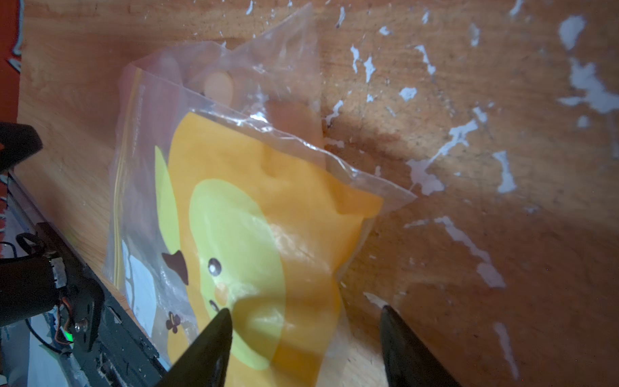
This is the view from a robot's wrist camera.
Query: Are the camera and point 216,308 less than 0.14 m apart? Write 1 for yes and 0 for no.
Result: 1
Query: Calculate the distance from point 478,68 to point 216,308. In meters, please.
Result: Around 0.148 m.
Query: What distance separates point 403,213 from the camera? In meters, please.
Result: Around 0.104 m.
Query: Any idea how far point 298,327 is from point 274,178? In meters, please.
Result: Around 0.055 m.
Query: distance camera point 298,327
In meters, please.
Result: Around 0.089 m.
